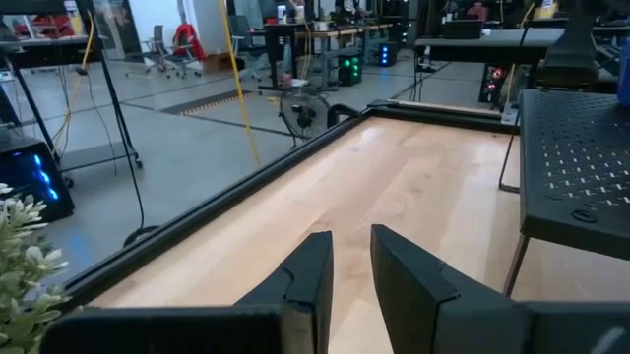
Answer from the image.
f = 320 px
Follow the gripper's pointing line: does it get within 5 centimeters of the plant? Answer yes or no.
no
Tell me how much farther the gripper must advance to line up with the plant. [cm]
Ignoring sideways offset, the plant is ahead of the fingertips along the gripper's axis by 1.8 centimeters.
